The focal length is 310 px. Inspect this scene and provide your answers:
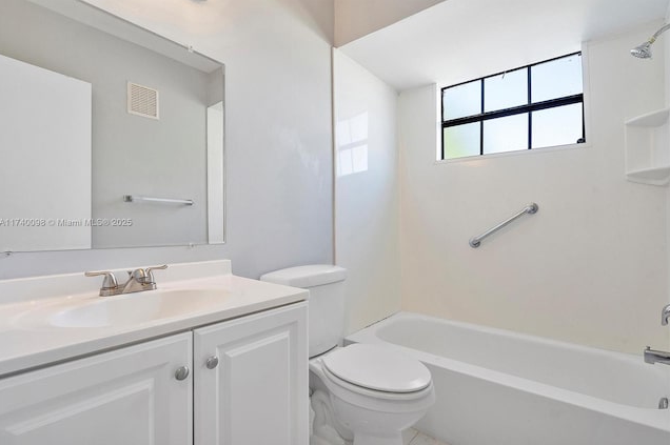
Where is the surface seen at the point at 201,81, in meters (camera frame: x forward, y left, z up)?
(1.31, 0.56, 0.59)

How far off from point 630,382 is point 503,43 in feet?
6.46

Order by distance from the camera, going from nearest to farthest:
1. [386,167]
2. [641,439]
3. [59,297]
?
[59,297] → [641,439] → [386,167]

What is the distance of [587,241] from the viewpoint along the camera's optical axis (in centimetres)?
183

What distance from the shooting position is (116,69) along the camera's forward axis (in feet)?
3.55

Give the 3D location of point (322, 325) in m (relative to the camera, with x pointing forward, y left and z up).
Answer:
(1.52, 0.06, -0.50)

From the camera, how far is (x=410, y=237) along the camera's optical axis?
2.50 m

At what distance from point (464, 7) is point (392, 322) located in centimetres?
192

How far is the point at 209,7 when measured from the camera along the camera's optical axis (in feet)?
4.31

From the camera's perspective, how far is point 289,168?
1647mm

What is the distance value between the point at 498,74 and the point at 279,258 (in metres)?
2.04

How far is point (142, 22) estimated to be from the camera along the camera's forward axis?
1.13m

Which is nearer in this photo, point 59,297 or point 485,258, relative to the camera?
point 59,297

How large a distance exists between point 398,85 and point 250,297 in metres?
2.14

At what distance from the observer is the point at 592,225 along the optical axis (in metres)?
1.82

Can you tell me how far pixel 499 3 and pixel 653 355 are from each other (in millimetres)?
1654

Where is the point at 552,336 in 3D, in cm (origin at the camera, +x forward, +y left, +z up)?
(193, -133, -70)

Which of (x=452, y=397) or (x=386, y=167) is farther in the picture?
(x=386, y=167)

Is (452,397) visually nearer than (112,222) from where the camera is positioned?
No

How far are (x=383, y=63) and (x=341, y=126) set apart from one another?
57 cm

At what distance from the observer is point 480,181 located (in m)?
2.18

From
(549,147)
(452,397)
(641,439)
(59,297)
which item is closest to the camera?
(59,297)

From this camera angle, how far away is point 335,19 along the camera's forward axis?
1.97m
